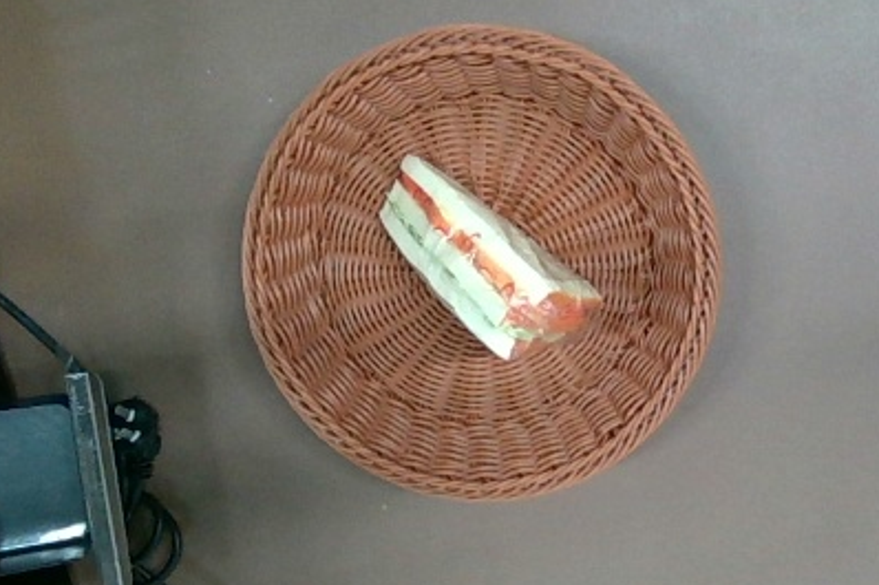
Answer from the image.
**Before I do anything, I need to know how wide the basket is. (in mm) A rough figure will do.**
About 291 mm.

